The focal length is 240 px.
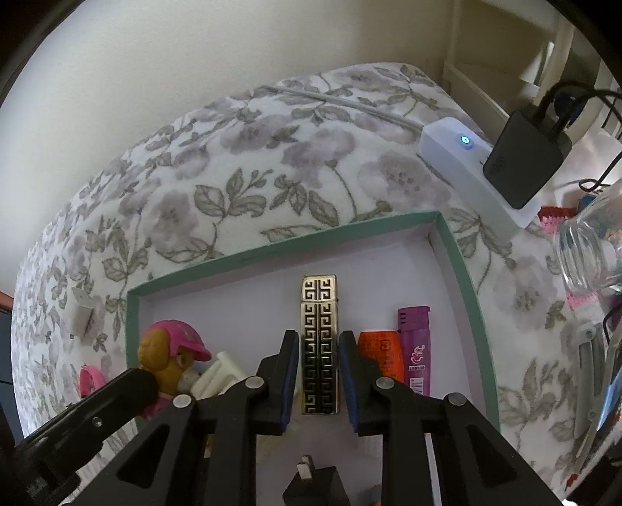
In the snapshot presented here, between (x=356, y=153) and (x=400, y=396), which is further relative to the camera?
(x=356, y=153)

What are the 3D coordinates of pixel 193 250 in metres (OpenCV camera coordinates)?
(-0.101, -0.020, 0.179)

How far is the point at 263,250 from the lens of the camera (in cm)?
13.8

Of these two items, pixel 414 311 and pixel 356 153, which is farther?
pixel 356 153

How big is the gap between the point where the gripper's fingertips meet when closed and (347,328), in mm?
22

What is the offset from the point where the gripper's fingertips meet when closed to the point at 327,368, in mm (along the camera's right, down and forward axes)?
(5, 11, -13)

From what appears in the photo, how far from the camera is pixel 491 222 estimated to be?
14.5 cm

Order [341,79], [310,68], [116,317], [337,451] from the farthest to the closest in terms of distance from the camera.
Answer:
[310,68], [341,79], [116,317], [337,451]

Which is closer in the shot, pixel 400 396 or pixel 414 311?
pixel 400 396

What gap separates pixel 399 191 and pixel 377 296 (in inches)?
3.39

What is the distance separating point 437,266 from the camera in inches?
5.70

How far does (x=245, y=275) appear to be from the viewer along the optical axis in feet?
0.515

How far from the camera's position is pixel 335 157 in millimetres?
187

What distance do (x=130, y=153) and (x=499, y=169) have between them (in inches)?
18.30

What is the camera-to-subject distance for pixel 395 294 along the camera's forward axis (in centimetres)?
14.3

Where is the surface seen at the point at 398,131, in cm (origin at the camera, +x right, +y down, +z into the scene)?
(8.0, -13.6, 19.0)

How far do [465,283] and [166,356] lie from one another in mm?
165

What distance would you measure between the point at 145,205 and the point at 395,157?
0.260 metres

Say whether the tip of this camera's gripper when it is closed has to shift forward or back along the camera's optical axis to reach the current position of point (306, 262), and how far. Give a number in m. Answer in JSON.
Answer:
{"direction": "forward", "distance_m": 0.026}

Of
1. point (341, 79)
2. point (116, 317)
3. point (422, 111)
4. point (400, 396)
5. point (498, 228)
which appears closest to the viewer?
point (400, 396)

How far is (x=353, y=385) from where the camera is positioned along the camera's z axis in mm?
79

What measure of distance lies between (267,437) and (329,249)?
128 mm

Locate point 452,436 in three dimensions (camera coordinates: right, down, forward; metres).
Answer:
(0.040, 0.047, 0.049)

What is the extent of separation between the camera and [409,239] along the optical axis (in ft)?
0.497

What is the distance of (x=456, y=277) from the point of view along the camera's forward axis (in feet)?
0.410

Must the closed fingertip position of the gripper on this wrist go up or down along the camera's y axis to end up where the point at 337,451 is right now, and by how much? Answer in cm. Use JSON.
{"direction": "down", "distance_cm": 7.2}

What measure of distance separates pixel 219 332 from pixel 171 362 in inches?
2.04
